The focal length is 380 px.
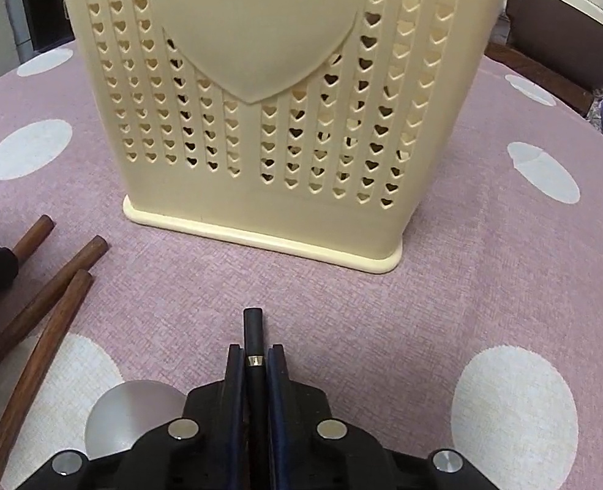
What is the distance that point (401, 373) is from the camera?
0.132 m

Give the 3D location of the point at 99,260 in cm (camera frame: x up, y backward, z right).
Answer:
(-0.6, -14.9, -8.9)

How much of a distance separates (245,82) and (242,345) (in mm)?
90

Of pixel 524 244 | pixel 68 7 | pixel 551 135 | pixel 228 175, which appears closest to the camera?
pixel 68 7

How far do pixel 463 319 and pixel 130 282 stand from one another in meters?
0.142

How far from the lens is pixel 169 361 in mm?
125

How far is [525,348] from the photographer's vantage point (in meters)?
0.143

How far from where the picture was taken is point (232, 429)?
75 millimetres

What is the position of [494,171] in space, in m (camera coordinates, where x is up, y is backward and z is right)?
(0.050, -0.229, 0.132)

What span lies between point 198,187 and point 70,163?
110 mm

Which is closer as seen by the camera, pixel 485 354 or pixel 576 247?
pixel 485 354

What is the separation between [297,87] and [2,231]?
0.168 m

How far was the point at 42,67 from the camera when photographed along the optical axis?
29.7cm

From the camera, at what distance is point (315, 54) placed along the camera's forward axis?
0.312 ft

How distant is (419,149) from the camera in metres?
0.115

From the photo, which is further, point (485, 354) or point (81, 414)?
point (485, 354)

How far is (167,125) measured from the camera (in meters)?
0.128
